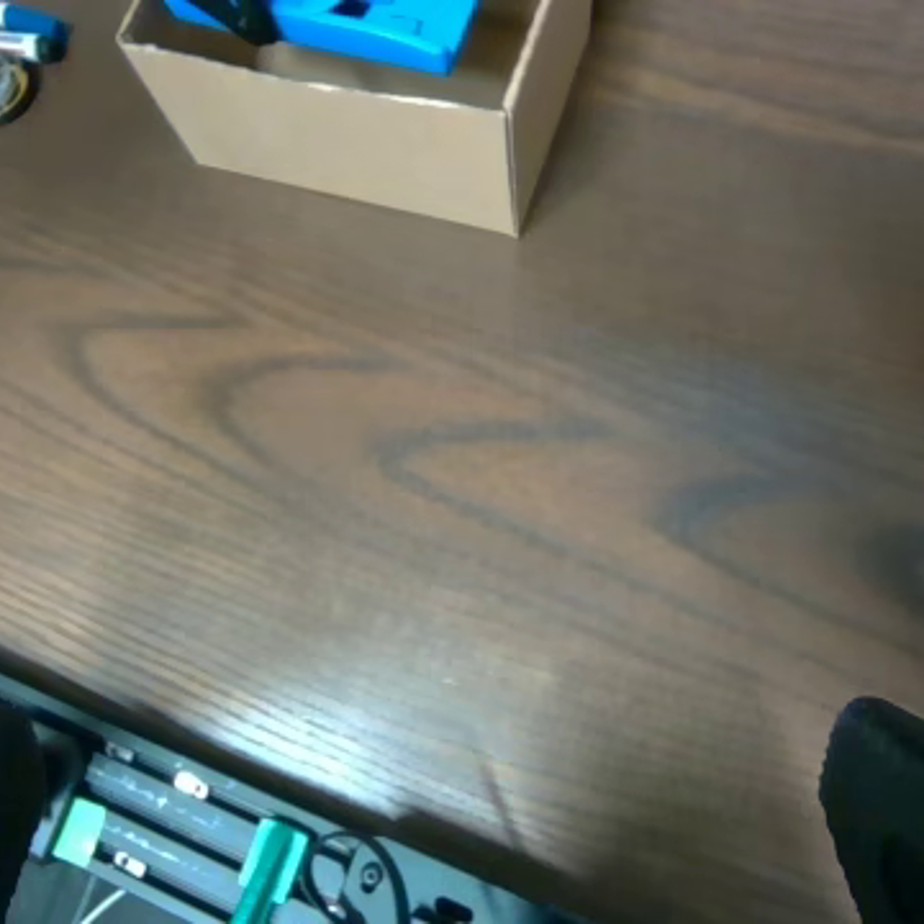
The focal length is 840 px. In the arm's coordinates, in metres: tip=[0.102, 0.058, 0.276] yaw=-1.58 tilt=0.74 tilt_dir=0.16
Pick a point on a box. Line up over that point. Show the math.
Box: at (388, 137)
Spot straight below the gripper: (523, 729)
Error right in the picture ~ -0.051 m
Error up in the picture ~ 0.260 m
Picture right, in the arm's axes = (cos(yaw), sin(yaw)) = (cos(-1.58), sin(-1.58)) = (-0.009, -1.000)
Picture up, in the arm's axes = (-sin(yaw), cos(yaw)) = (1.000, -0.009)
Move = error right * picture right + error up * picture up = -0.051 * (-0.009, -1.000) + 0.260 * (1.000, -0.009) = (0.260, 0.049) m
Target = tip + move = (0.102, 0.058) + (0.260, 0.049) = (0.362, 0.107) m
Length of the move = sqrt(0.260**2 + 0.049**2) = 0.265 m
Lined up before moving (within 0.02 m)? 0.265 >= 0.02, so no
